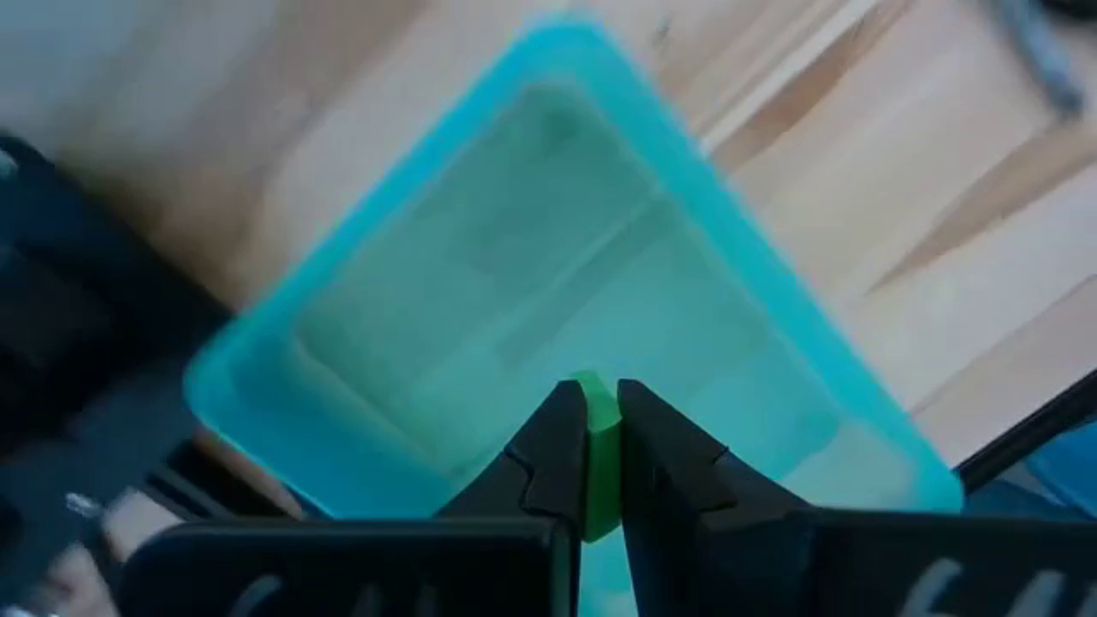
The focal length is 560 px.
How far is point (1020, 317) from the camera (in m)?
0.28
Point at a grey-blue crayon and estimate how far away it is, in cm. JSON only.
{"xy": [1068, 88], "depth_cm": 24.2}
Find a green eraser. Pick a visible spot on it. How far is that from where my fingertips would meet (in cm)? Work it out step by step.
Where the fingertips would meet: pixel (603, 410), depth ≈ 11.0 cm
Green eraser: pixel (604, 413), depth ≈ 9.4 cm
Forward = object depth - fingertip depth = 9.4 - 11.0 = -1.6 cm
Right of the fingertips ≈ -0.1 cm
Down from the fingertips ≈ -0.2 cm
Distance = √(forward² + right² + down²) = √((-1.6)² + (-0.1)² + (-0.2)²) = 1.6 cm
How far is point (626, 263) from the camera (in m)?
0.25
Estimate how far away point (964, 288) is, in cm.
27.2
